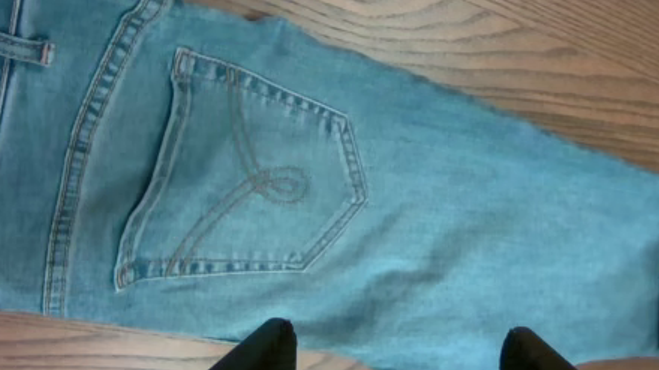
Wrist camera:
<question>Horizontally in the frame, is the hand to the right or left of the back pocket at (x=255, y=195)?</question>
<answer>Right</answer>
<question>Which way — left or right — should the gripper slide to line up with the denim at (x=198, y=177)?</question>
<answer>Left</answer>
